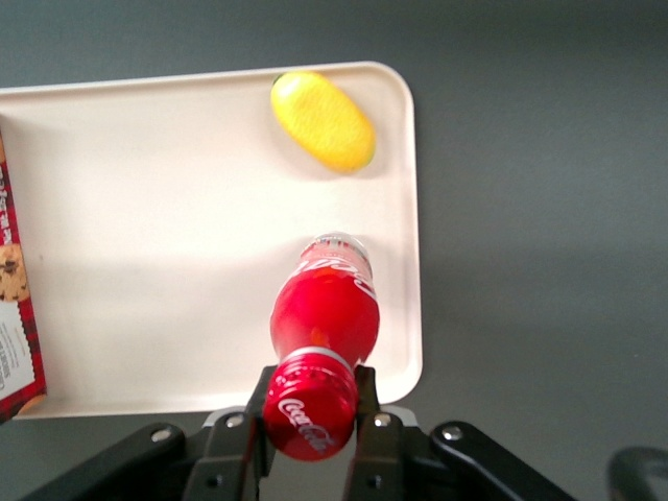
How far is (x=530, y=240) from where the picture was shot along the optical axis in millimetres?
318

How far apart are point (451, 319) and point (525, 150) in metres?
0.145

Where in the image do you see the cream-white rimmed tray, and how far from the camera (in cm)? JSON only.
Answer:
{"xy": [158, 209], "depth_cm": 31.7}

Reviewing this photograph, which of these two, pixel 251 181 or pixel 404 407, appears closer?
pixel 251 181

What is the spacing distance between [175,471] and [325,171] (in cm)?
25.3

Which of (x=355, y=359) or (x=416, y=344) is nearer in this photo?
(x=355, y=359)

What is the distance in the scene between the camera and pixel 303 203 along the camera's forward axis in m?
0.315

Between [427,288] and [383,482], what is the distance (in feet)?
0.841

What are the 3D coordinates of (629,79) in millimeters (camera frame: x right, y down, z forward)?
(218, -128, 298)

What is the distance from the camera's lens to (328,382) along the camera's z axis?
0.389ft

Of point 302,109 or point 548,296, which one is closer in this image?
point 302,109

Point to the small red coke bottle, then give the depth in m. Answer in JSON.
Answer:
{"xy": [323, 314], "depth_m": 0.162}

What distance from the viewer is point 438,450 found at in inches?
3.90

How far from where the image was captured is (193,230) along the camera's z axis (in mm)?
319

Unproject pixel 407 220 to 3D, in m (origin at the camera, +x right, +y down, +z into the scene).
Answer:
(0.054, -0.024, 0.316)

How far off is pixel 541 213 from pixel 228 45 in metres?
0.272

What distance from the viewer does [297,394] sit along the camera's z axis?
116 millimetres

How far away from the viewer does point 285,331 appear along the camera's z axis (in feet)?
0.535

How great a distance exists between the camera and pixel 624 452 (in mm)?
346
